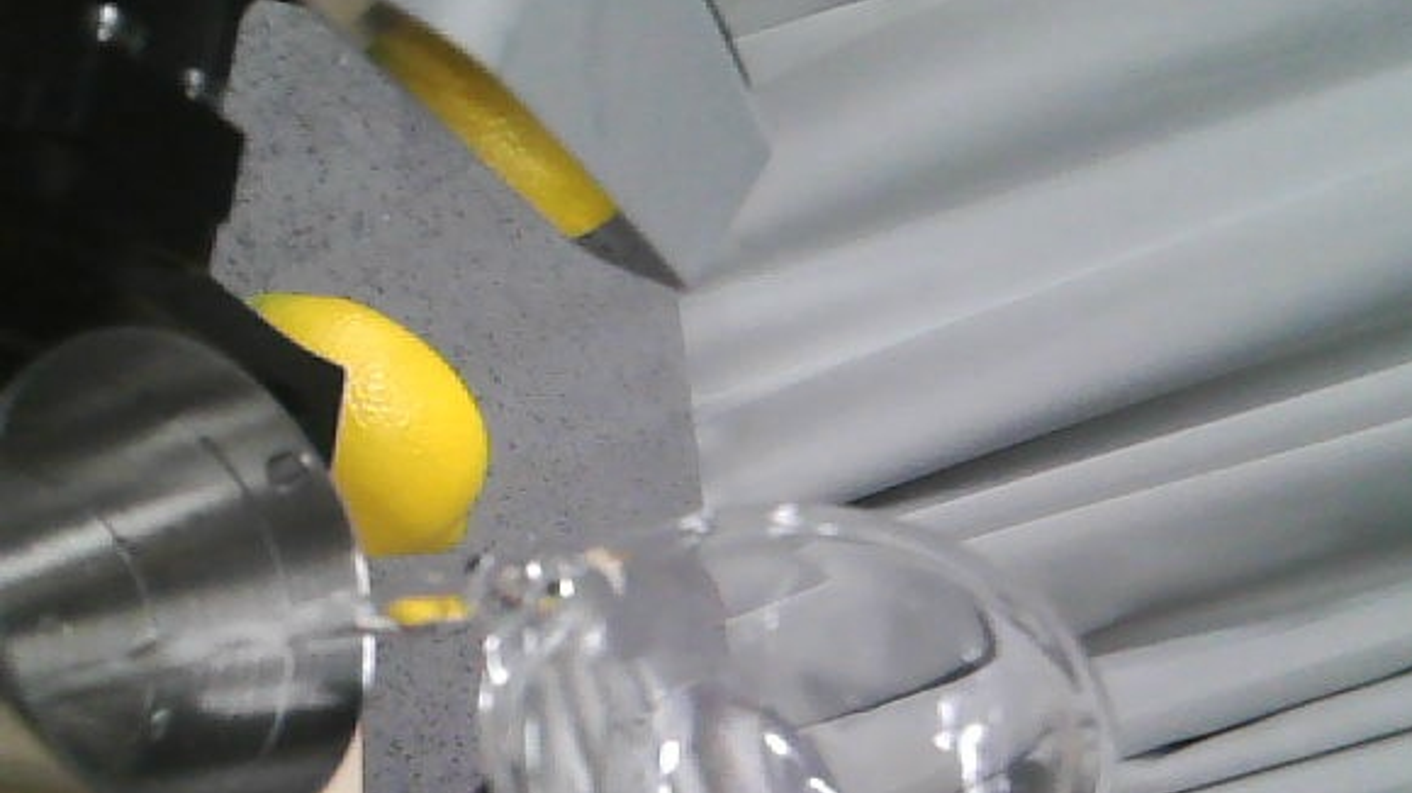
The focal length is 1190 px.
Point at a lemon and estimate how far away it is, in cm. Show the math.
Pixel: (415, 431)
Endpoints: (340, 297), (450, 546)
Apparent span = √((450 − 340)² + (546 − 297)²) = 272 px
Real span ≈ 7.8 cm
Depth = focal length × real span ÷ apparent span = 1190 × 7.8 ÷ 272 = 34.1 cm
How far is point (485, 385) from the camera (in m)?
0.54
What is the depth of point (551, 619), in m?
0.11
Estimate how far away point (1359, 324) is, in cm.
64.6
